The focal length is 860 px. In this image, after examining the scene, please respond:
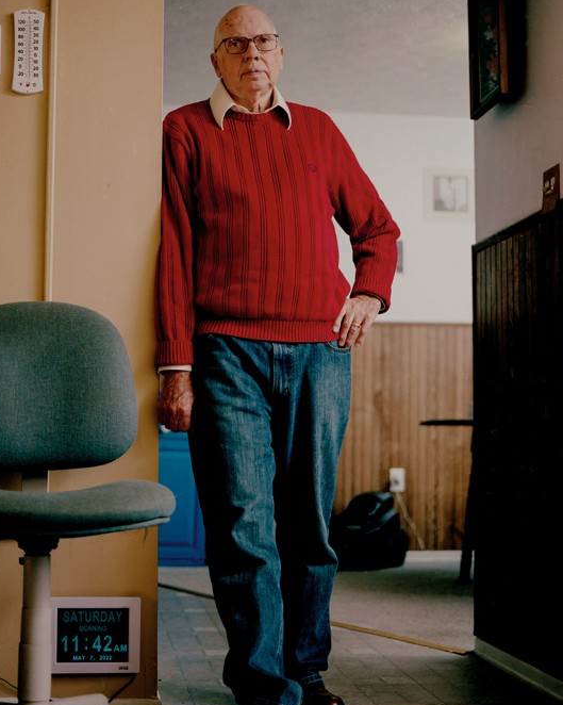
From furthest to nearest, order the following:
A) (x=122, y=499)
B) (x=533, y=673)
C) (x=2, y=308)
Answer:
(x=533, y=673)
(x=2, y=308)
(x=122, y=499)

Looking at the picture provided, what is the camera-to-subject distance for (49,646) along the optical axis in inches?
61.7

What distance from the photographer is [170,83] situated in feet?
15.4

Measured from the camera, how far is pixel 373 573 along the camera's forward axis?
4.37 meters

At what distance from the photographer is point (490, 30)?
2495mm

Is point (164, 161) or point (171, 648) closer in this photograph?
point (164, 161)

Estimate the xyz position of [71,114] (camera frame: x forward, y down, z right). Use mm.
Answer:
(1934, -541, -477)

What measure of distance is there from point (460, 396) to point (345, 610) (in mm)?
2105

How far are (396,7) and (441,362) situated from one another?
6.91ft

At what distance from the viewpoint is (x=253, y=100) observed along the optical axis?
191 cm

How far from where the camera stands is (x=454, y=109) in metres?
5.10

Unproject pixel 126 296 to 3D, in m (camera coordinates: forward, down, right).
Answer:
(1.93, -0.13, -0.35)

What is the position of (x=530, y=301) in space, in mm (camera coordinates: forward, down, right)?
(2268, -132, 652)

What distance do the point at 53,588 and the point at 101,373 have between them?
1.69 feet

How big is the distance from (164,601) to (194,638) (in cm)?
72

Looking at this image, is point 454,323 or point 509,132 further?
point 454,323

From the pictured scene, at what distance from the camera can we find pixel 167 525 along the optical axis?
452 centimetres

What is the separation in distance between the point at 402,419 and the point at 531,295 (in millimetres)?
2859

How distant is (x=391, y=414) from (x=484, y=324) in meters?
2.52

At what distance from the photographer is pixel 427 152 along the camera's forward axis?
5215 mm

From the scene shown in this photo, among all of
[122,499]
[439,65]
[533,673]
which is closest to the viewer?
[122,499]

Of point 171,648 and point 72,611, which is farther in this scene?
point 171,648

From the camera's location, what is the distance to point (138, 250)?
6.36 ft
